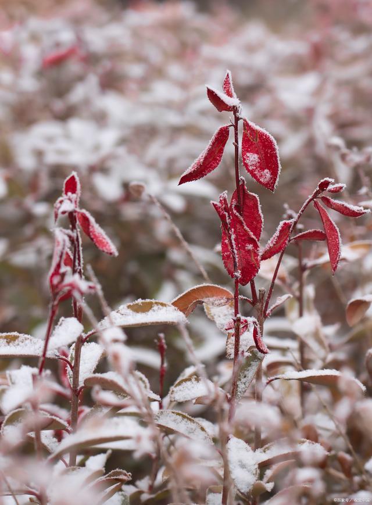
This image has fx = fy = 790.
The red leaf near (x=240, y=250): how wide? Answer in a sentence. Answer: The red leaf near (x=240, y=250) has a width of 1.8 centimetres.
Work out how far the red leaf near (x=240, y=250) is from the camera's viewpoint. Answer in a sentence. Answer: The depth of the red leaf near (x=240, y=250) is 38.7 centimetres.
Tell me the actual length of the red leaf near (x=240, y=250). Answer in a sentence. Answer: The physical length of the red leaf near (x=240, y=250) comes to roughly 3.8 centimetres.
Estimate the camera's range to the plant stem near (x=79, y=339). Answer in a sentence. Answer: In this image, the depth of the plant stem near (x=79, y=339) is roughly 38.8 centimetres.
